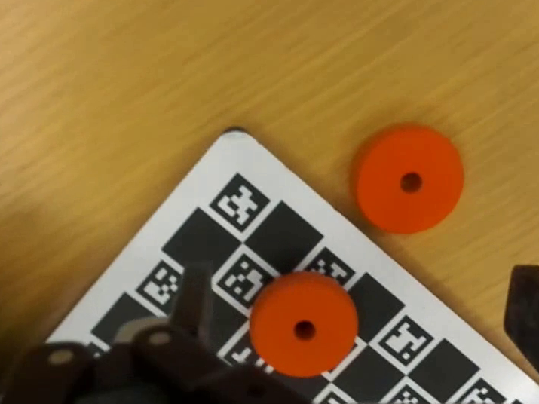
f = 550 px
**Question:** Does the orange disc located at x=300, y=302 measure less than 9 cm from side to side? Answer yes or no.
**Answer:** yes

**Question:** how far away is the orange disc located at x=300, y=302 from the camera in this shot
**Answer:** Relative to the camera, the orange disc located at x=300, y=302 sits at a depth of 7.3 in.

